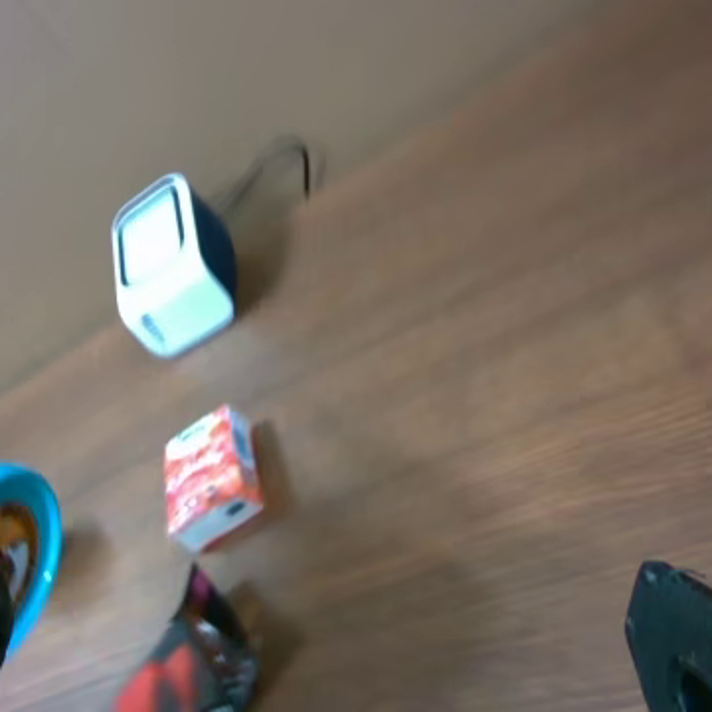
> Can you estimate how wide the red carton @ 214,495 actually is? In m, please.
About 0.053 m across.
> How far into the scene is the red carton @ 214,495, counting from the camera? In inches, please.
The camera is 13.8 in from the red carton @ 214,495.
